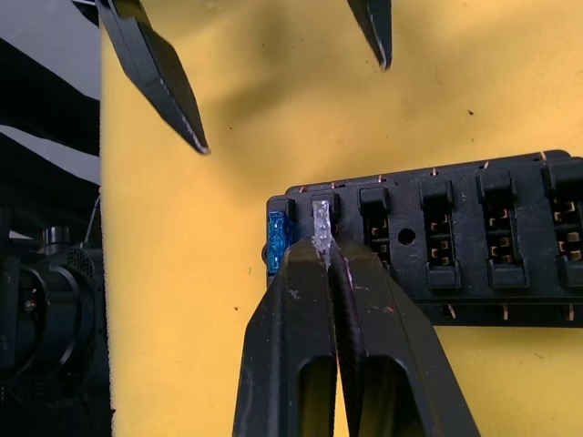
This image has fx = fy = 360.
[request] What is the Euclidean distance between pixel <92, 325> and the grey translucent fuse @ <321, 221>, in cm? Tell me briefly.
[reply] Approximately 24.1 centimetres.
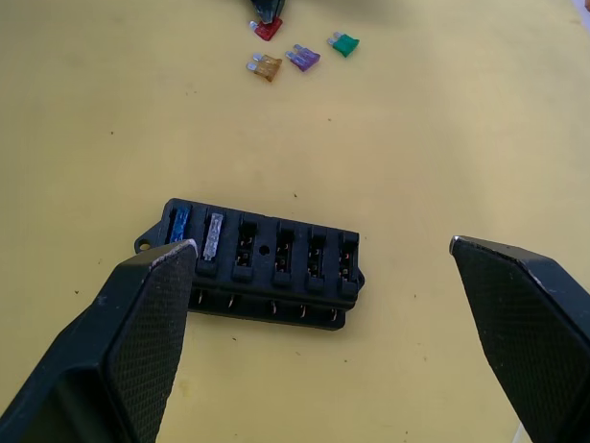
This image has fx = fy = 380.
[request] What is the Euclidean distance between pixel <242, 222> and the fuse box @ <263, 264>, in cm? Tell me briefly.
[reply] Approximately 2.1 centimetres.
